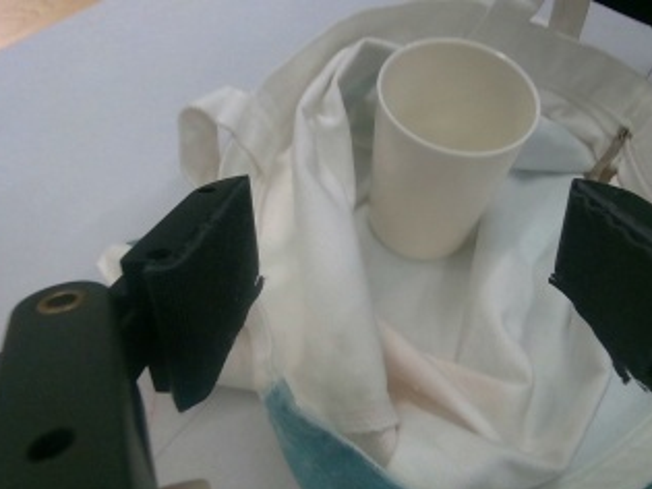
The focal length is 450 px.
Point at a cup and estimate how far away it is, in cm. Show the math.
Position in the image: (460, 102)
Opposite edges: (447, 254), (462, 41)
Size in the image = √((462 − 447)² + (254 − 41)²) = 214 px
Real size ≈ 11.4 cm
Distance from the camera = focal length × real size / size in the image = 450 × 11.4 / 214 = 24.0 cm
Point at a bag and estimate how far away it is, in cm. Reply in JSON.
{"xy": [425, 367], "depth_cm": 18.9}
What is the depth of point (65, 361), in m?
0.059
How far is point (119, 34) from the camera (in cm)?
35.0
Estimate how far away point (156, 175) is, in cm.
28.7
